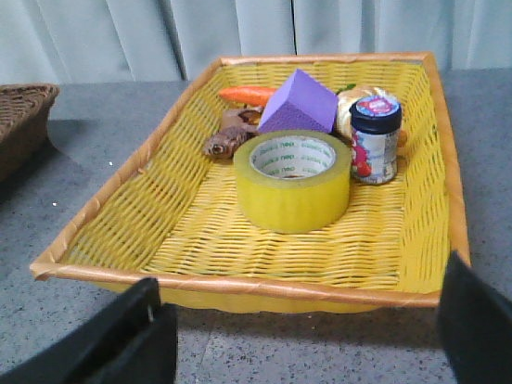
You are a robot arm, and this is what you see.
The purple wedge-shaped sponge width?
7.9 centimeters
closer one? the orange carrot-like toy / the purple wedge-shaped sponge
the purple wedge-shaped sponge
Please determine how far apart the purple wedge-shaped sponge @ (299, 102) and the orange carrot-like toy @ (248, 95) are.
11.3 centimeters
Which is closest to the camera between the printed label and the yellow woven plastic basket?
the yellow woven plastic basket
